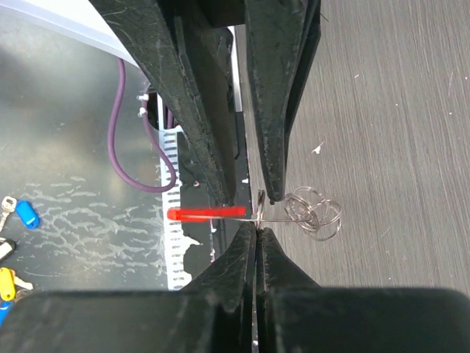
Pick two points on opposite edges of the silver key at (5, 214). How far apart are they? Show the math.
Physical span: about 4.8 cm
Edges: (2, 228), (10, 197)
Span in the image = sqrt((10 - 2)^2 + (228 - 197)^2) = 32 px
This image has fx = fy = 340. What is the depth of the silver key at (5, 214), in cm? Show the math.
Distance = focal length * physical span / span in the image = 340 * 4.8 / 32 = 51.0 cm
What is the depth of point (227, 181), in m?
0.138
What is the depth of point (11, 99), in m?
0.533
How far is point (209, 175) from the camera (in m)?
0.131
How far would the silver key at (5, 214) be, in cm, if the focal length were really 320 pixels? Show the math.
Distance = focal length * physical span / span in the image = 320 * 4.8 / 32 = 48.0 cm
